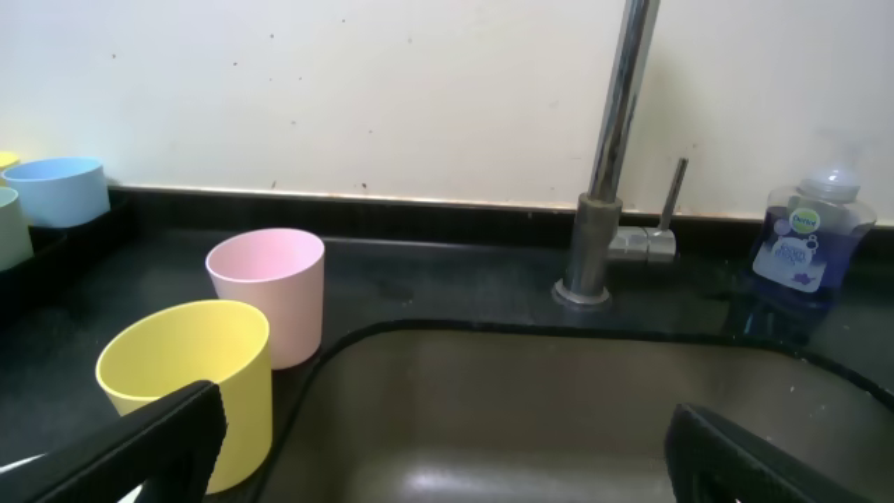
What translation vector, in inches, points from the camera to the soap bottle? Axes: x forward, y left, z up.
(15.2, -12.4, 1.2)
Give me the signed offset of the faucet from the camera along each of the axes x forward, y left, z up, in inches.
(14.8, -5.1, 0.4)
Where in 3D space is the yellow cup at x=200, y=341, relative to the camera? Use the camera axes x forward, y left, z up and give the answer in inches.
(10.1, 5.5, -1.9)
